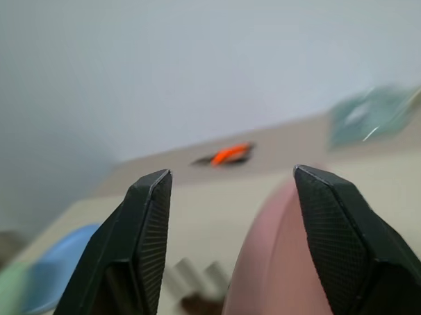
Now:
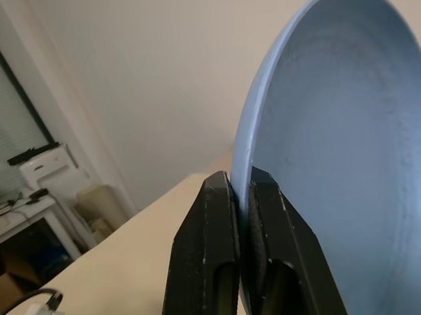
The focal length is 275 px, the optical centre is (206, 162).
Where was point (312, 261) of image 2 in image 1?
on the gripper
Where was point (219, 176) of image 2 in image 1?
on the gripper
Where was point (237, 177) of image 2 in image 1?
moved
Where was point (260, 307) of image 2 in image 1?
on the gripper
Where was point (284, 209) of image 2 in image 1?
on the gripper
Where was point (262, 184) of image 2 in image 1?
on the gripper
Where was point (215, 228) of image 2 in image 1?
on the gripper
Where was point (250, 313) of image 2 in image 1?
on the gripper
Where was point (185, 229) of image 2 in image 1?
on the gripper
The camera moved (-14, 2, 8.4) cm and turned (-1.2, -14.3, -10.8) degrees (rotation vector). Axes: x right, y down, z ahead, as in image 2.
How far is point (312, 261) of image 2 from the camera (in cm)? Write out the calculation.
In image 1: it moves with the camera, so can't triangulate
Depth by eye ≈ 6.2 cm
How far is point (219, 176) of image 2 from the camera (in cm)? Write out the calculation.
In image 1: it moves with the camera, so can't triangulate
Depth by eye ≈ 8.1 cm
